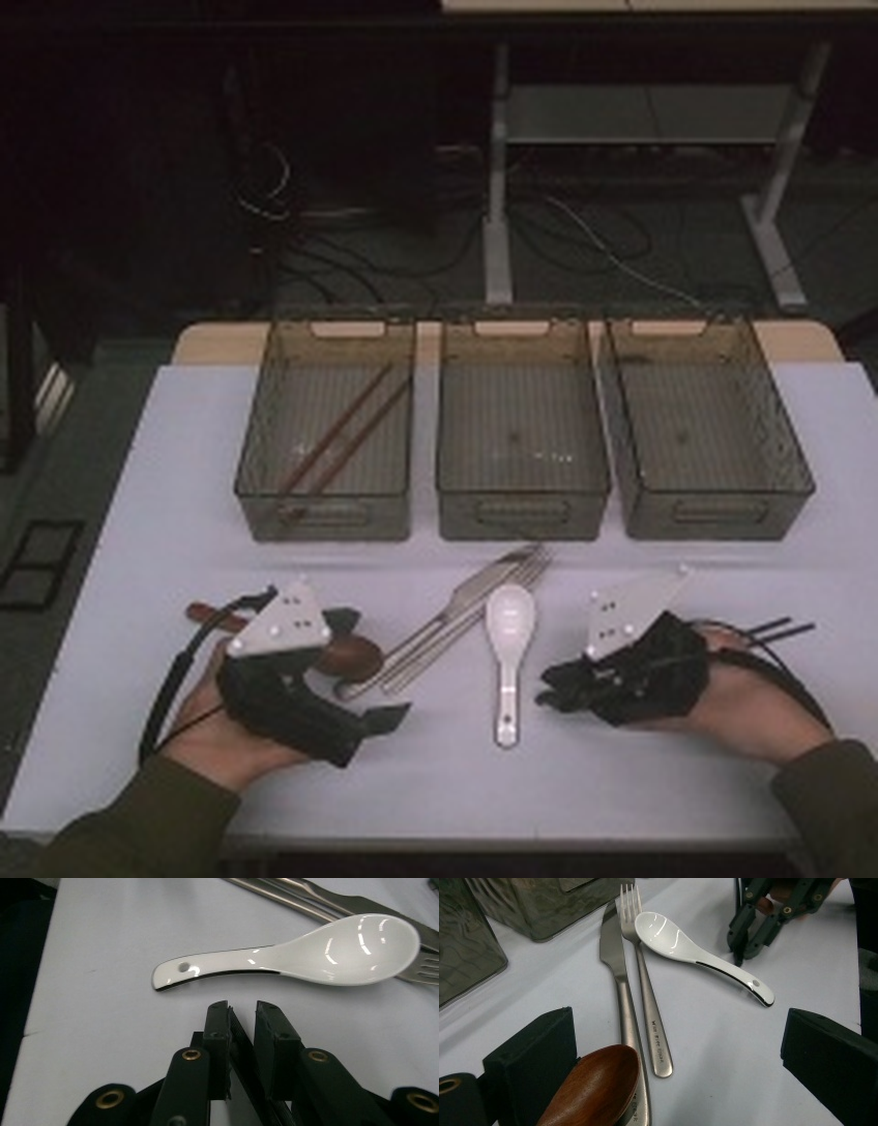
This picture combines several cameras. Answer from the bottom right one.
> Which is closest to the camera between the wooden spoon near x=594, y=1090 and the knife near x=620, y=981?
the wooden spoon
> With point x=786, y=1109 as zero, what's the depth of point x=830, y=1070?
roughly -6.5 cm
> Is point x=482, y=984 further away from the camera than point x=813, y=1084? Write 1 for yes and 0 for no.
1
